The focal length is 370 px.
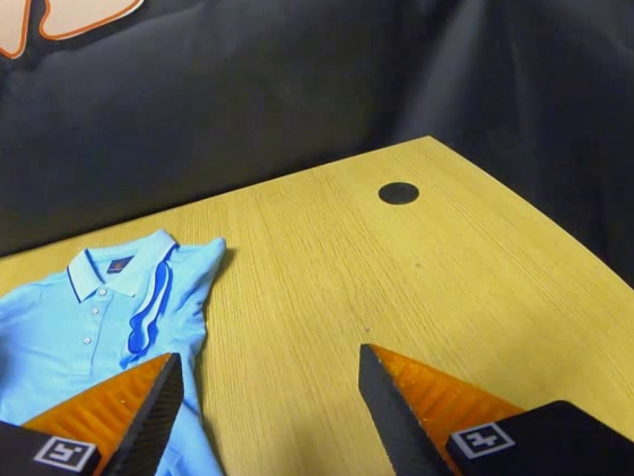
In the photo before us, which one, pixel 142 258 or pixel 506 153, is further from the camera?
pixel 506 153

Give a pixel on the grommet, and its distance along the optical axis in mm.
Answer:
(398, 193), 466 mm

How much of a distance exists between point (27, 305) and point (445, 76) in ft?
2.636

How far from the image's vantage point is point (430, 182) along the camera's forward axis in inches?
18.67

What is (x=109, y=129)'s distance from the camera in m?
0.423

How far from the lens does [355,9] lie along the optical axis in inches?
17.09

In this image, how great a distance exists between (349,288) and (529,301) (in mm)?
178

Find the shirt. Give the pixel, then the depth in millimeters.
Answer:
(62,340), 318 millimeters

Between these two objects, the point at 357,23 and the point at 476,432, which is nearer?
the point at 476,432

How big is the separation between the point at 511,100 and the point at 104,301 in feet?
2.747

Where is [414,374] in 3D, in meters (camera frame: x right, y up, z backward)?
(0.038, -0.058, -0.124)

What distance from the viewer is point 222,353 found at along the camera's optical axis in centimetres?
30.4

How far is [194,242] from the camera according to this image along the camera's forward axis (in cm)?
45.3

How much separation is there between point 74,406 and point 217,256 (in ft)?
1.021

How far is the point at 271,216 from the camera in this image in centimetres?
47.2

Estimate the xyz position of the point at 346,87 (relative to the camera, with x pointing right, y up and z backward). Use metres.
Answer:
(0.052, 0.261, -0.514)

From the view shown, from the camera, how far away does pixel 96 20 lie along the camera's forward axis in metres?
0.320

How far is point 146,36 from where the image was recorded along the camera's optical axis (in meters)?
0.363

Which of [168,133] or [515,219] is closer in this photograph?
[515,219]
